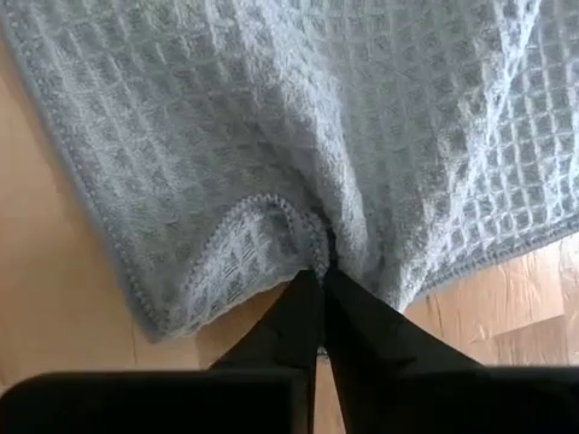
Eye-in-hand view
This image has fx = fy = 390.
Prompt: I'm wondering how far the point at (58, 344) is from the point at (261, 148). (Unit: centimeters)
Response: Roughly 7.4 centimeters in a straight line.

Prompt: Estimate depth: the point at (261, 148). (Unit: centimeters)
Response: Roughly 11.0 centimeters from the viewpoint.

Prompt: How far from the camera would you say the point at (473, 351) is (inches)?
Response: It's roughly 5.3 inches from the lens.

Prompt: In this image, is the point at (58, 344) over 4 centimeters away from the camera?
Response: yes

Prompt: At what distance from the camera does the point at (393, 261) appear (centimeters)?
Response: It's 11.5 centimeters away.

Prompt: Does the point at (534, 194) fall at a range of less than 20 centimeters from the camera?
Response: yes

